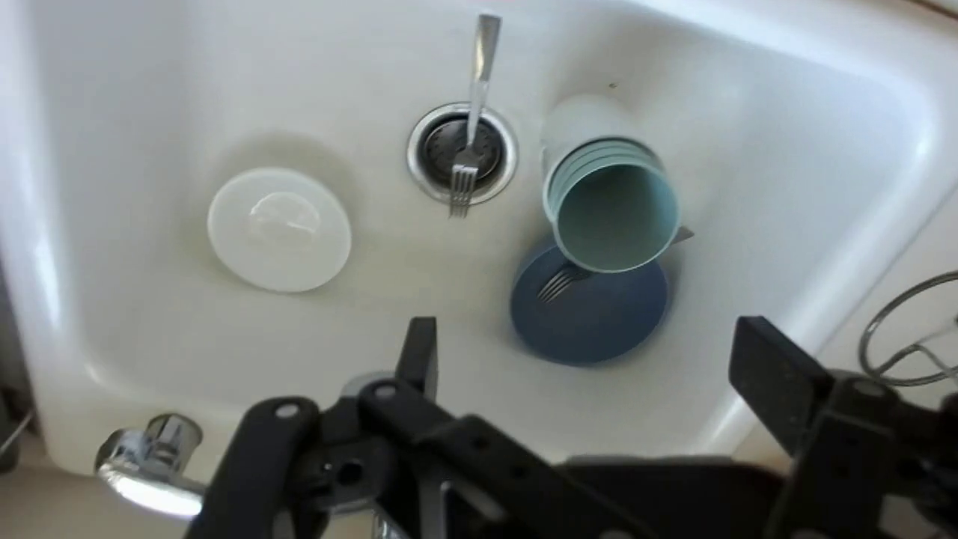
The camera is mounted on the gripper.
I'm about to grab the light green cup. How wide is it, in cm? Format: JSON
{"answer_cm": 8.7}

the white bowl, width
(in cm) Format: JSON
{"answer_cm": 13.7}

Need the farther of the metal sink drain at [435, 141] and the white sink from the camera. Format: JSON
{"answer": "metal sink drain"}

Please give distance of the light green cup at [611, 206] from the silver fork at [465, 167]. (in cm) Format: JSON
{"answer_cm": 17.9}

